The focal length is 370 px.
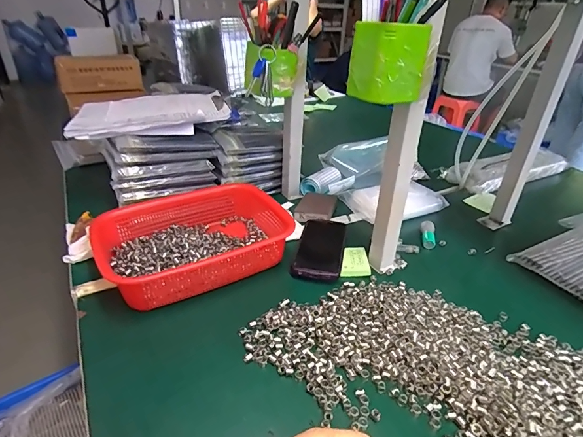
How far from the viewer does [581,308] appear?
0.562 m

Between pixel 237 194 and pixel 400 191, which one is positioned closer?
pixel 400 191

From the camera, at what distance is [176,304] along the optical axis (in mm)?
527

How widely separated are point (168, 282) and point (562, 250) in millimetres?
663

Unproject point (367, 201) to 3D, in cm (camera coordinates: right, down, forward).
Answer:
(16.2, -3.6, 78.3)

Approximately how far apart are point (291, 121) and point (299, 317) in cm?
41.6

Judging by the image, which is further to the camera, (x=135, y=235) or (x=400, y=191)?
(x=135, y=235)

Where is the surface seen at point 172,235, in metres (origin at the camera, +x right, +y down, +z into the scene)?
(-0.207, 0.029, 0.637)

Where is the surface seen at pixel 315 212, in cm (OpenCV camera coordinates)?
(4.9, -1.1, 74.4)

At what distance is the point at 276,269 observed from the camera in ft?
1.976

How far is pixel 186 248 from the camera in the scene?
0.580 m

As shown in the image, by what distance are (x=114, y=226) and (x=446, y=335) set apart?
526mm

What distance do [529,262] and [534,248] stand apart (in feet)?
0.145

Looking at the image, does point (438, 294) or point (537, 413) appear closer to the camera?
point (537, 413)

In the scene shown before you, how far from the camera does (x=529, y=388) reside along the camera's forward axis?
418 mm

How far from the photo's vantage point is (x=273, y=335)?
476mm

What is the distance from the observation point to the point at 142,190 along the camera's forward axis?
0.713 metres

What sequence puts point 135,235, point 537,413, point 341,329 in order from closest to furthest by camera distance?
point 537,413 → point 341,329 → point 135,235

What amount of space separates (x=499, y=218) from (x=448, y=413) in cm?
50.0

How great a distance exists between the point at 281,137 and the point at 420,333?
49.9 cm

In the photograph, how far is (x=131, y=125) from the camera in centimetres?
71.1

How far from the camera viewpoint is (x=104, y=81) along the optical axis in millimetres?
1427

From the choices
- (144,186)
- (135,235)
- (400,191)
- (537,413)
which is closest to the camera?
(537,413)
